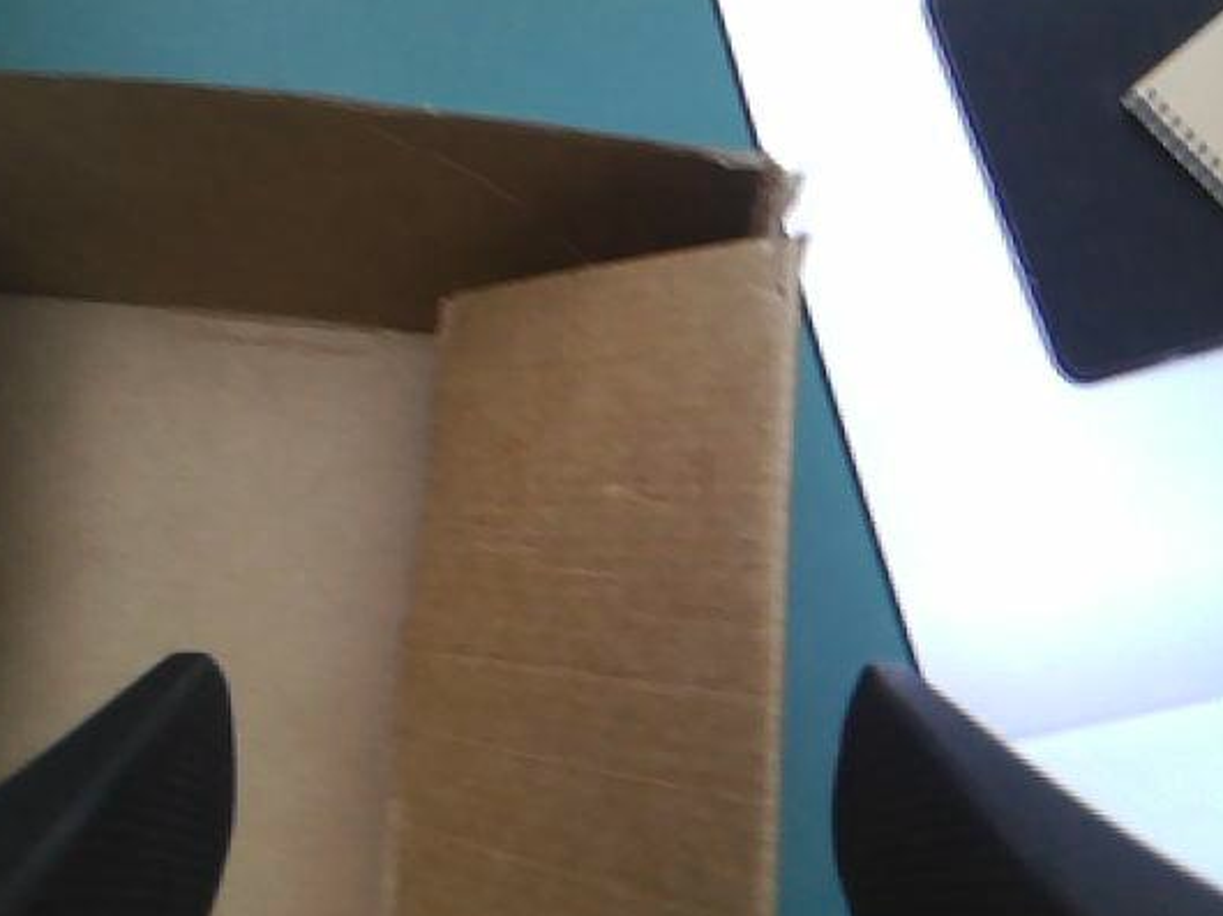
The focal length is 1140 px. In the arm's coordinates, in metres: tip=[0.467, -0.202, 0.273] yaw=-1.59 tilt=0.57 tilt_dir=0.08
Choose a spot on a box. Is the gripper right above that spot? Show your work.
Box: pixel (391, 411)
Spot straight below the gripper: (571, 696)
Error right in the image ≈ -0.051 m
Error up in the image ≈ 0.079 m
Image right, in the arm's axes = (cos(yaw), sin(yaw)) = (cos(-1.59), sin(-1.59)) = (-0.019, -1.000)
Image up, in the arm's axes = (-sin(yaw), cos(yaw)) = (1.000, -0.019)
Move = error right · image right + error up · image up = -0.051 · (-0.019, -1.000) + 0.079 · (1.000, -0.019) = (0.080, 0.049) m
New position = tip + move = (0.467, -0.202) + (0.080, 0.049) = (0.547, -0.153) m
Distance to move = √(0.080² + 0.049²) = 0.094 m
Lined up (within 0.02 m)? 0.094 ≥ 0.02, so no
